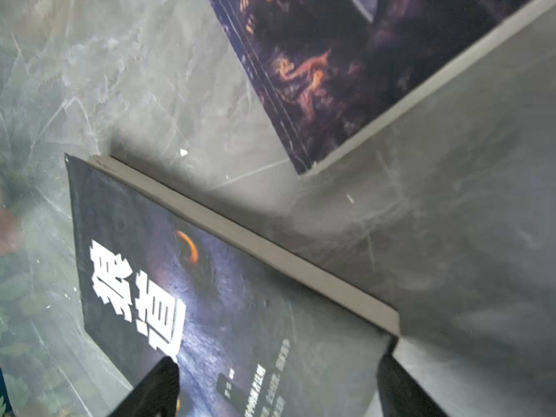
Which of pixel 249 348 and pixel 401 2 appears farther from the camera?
pixel 249 348

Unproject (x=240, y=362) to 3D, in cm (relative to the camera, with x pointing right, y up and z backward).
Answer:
(-1.8, -7.2, -13.7)

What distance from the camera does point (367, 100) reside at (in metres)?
0.09

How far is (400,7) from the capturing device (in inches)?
3.10

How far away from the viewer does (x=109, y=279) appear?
19.2 centimetres

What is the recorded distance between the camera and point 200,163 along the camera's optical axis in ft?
0.50

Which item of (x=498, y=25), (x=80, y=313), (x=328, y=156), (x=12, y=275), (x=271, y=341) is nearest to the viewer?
(x=498, y=25)

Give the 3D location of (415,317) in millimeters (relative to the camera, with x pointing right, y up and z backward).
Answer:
(52, -38, -105)

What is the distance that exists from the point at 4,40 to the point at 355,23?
1.204ft

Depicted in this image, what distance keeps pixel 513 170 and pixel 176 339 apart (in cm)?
17.4

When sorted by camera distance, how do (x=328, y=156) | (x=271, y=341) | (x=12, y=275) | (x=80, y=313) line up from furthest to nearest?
(x=12, y=275), (x=80, y=313), (x=271, y=341), (x=328, y=156)

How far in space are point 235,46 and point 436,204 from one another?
3.78 inches

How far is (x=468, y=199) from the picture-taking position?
3.58 inches

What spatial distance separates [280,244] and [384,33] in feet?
0.28

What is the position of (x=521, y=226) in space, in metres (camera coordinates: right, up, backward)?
(0.073, -0.005, -0.085)

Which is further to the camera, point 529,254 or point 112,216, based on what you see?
point 112,216

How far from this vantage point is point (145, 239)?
0.16 m

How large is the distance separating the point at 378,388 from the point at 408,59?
0.10 meters

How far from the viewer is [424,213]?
3.87 inches

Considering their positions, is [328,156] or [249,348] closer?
[328,156]

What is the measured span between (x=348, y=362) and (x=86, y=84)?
241mm

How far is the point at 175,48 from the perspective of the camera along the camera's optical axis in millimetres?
151

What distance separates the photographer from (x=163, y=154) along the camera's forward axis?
170 mm
